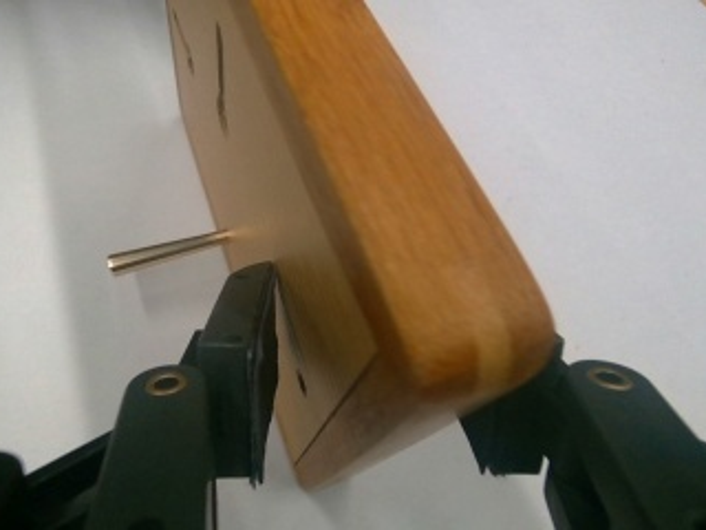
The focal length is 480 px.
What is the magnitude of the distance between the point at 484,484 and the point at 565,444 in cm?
11.0

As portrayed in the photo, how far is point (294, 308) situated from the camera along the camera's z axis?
94 millimetres

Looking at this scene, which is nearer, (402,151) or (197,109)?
(402,151)

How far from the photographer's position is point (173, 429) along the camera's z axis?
5.9cm

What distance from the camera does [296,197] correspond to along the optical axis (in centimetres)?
7.9

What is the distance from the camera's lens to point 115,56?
0.223 metres

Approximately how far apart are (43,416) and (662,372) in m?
0.233

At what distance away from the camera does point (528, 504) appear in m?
0.168

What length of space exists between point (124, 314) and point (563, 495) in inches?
5.86

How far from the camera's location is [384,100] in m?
0.073

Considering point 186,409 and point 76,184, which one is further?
point 76,184

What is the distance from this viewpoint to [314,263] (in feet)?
0.259

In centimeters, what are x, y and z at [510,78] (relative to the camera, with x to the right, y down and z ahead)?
(8.8, -10.5, 27.8)

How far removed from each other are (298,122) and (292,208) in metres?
0.017

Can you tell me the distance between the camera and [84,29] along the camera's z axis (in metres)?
0.227

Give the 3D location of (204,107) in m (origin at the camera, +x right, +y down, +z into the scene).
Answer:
(-0.051, -0.054, 0.161)

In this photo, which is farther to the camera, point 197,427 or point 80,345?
point 80,345

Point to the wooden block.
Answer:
[378,208]

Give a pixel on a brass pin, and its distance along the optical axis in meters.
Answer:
(168, 250), 0.174 meters
